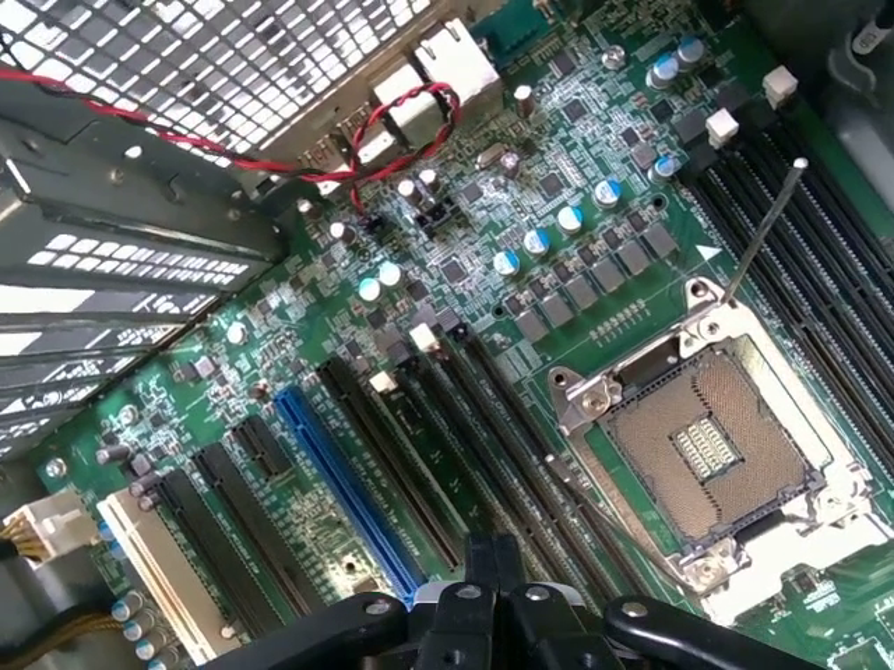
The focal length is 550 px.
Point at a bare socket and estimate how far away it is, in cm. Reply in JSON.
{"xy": [713, 447], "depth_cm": 19.2}
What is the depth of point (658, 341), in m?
0.18
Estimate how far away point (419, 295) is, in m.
0.20
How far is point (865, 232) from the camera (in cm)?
17.6
